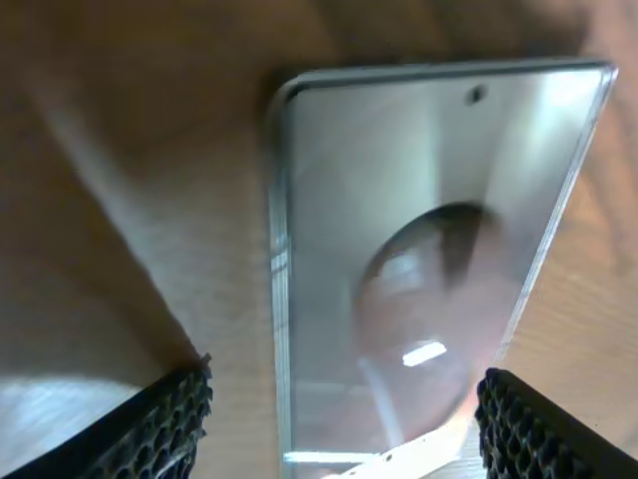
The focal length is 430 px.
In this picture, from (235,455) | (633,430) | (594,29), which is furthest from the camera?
(633,430)

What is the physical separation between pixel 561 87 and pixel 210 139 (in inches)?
3.09

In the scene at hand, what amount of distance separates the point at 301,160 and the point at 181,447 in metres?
0.07

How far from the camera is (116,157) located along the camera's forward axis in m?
0.07

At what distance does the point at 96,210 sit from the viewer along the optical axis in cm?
6.8

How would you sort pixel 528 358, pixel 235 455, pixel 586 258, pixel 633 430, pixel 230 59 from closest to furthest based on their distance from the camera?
pixel 230 59, pixel 235 455, pixel 586 258, pixel 528 358, pixel 633 430

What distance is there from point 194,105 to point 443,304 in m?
0.08

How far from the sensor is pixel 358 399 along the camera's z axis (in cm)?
12.7

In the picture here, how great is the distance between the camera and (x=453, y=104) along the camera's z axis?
83 millimetres

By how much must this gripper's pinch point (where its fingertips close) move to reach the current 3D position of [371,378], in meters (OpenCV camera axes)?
(0.010, 0.006, 0.028)

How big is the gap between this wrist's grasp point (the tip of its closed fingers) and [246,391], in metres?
0.03

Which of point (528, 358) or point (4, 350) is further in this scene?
point (528, 358)

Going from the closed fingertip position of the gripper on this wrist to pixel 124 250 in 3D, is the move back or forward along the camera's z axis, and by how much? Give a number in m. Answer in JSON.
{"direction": "back", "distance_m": 0.022}

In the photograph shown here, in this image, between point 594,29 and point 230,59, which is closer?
point 230,59

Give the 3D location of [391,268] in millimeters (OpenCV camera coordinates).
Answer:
(17, 7, 100)

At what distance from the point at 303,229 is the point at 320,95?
0.085 ft

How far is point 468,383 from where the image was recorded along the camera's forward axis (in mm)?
154

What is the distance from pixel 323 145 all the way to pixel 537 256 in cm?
9.4

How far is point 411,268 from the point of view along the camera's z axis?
0.10 metres

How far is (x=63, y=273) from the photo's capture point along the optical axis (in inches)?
2.78

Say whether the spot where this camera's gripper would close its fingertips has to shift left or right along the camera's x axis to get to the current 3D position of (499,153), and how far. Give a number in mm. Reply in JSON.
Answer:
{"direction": "right", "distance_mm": 36}

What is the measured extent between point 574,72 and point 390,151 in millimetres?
50

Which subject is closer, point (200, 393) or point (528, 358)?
point (200, 393)

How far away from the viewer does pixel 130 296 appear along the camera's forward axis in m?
0.08

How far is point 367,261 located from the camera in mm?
96

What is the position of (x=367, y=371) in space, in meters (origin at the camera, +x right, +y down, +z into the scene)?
(0.014, 0.037, 0.120)

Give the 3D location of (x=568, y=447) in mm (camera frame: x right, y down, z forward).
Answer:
(37, 31, 62)
